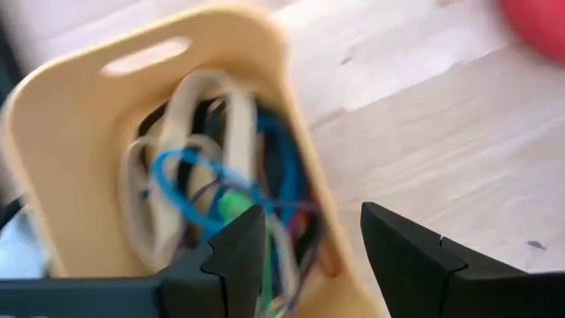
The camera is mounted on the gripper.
Looking at this photo, is point column 186, row 247 or point column 464, row 147 farther from where the picture was taken?
point column 464, row 147
quick q: point column 416, row 140 under 140 mm from the cam? Write 1 for yes and 0 for no.
0
How distant is point column 416, row 140 from point column 40, row 219? No need to be exact.
about 239 mm
How distant is point column 138, row 200 from point column 537, row 217? No need to be exact.
about 303 mm
How far away does point column 537, row 217 sit from the point where this was shot? No need to be exact.
about 226 mm
Say the depth of point column 138, row 200. No need to be exact.
about 192 mm
